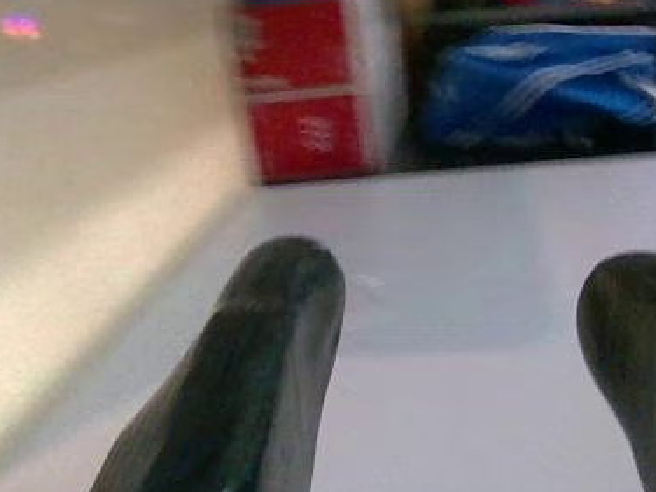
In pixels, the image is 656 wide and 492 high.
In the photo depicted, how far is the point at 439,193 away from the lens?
29.87 inches

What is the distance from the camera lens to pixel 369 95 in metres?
0.879

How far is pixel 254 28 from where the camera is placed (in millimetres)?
867

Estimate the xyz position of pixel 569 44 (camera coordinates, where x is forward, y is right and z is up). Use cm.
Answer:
(85.1, 30.2, 25.2)

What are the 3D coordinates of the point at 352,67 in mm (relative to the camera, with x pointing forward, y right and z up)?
(856, 31, 217)

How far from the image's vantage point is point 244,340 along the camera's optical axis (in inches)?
2.88

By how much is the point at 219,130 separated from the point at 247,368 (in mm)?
799

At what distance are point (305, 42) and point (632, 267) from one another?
810 millimetres

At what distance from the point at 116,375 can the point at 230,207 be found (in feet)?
1.232

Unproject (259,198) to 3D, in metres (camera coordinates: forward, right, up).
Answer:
(0.848, -0.078, 0.056)

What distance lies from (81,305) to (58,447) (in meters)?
0.162

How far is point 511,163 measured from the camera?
0.912 metres

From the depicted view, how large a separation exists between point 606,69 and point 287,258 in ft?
2.718

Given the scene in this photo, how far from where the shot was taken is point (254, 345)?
0.073m

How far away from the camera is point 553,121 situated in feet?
2.806

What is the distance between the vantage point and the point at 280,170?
0.909 m

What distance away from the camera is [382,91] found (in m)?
0.951
